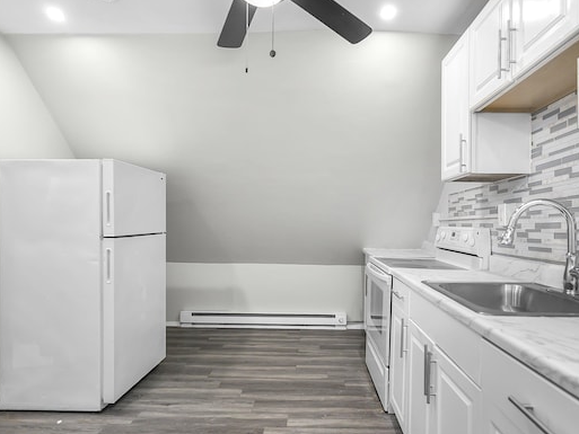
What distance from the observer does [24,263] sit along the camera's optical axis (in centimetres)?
246

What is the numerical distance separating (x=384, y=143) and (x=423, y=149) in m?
0.34

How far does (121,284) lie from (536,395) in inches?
93.2

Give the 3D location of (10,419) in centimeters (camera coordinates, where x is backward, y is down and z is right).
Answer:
(-240, 118, -162)

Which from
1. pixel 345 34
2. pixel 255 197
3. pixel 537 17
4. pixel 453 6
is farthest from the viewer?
pixel 255 197

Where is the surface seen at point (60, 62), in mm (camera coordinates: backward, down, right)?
(-2960, -1144, -1685)

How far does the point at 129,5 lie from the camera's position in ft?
8.07

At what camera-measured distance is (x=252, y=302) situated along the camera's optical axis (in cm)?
421

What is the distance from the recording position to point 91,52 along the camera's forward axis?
2.89m

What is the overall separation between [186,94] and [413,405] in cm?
258

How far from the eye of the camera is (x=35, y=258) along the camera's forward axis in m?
2.45

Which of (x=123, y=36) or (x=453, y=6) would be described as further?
(x=123, y=36)

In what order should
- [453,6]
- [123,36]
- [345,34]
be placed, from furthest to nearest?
[123,36] → [453,6] → [345,34]

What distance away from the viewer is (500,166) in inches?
75.7

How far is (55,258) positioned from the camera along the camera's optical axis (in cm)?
244

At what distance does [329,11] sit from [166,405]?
2.44 m

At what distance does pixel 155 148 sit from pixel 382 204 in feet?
6.76

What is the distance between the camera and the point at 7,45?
9.48 feet

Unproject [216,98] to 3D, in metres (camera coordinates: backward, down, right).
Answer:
(-3.02, -0.91, -0.56)

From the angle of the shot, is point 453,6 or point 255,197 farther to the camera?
point 255,197

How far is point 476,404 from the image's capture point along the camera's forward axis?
1.10 meters

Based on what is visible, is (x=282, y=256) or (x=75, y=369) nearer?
(x=75, y=369)

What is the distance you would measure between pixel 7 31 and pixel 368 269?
3.14m
